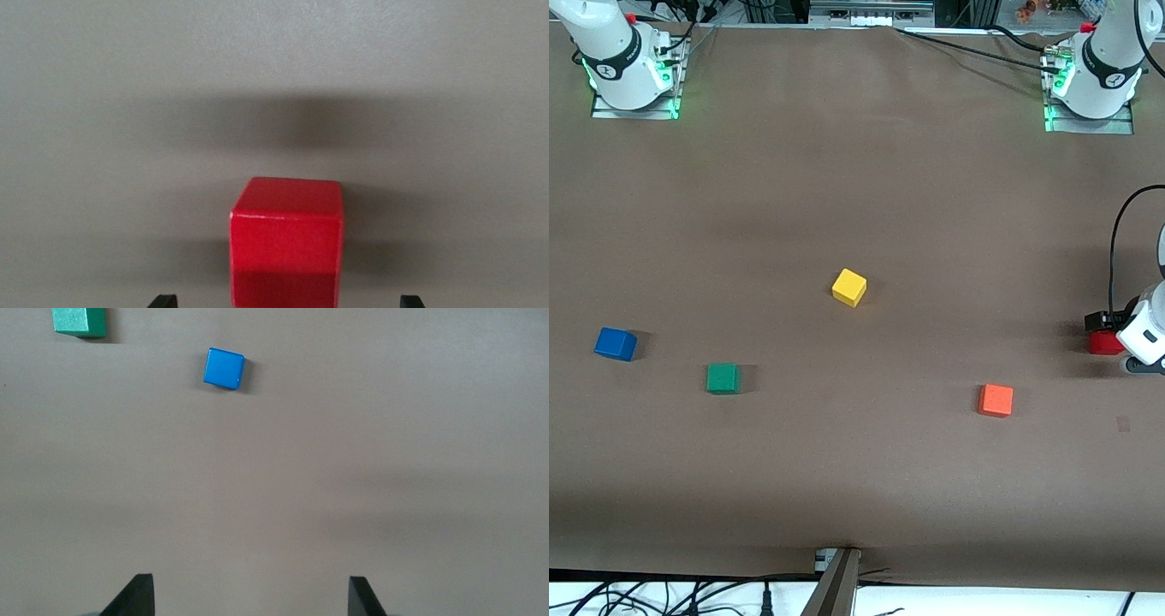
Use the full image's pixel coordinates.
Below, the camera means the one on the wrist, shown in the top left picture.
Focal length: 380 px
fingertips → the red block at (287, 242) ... 27 millimeters.
